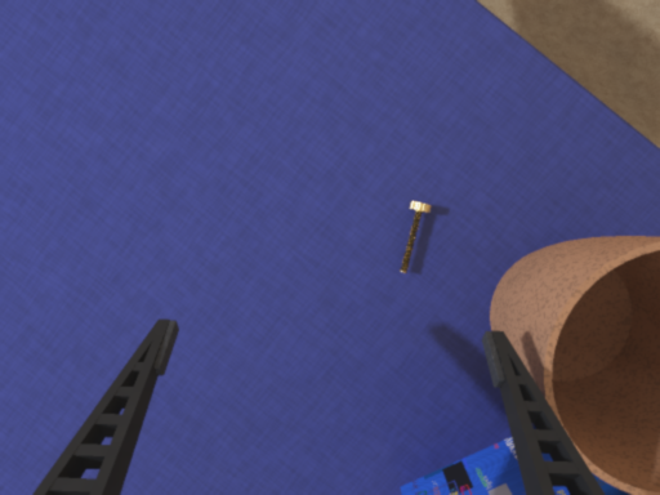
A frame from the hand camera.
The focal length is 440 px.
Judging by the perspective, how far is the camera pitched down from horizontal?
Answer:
85 degrees.
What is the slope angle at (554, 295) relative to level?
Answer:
90 degrees.
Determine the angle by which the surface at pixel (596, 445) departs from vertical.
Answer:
2 degrees.
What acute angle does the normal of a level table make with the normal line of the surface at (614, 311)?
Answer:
0 degrees.
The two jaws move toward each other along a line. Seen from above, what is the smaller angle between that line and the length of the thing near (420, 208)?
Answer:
78 degrees.
